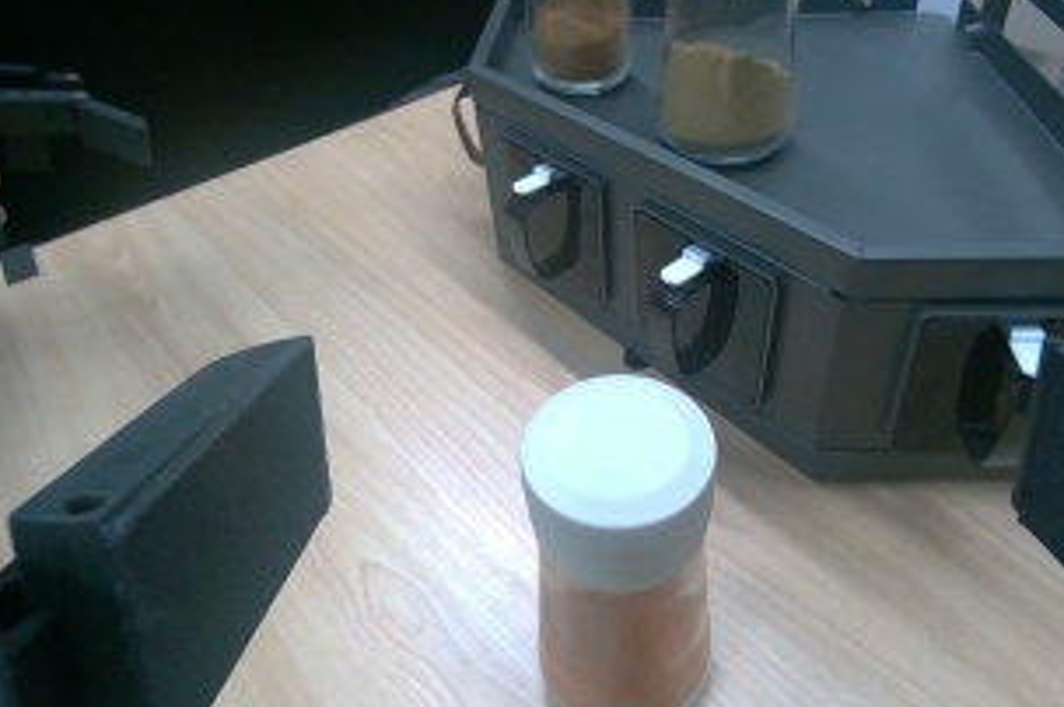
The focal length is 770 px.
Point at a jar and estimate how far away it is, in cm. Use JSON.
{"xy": [617, 579], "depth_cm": 22.6}
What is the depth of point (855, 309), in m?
0.300
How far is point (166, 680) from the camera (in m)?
0.064
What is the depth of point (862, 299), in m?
0.297
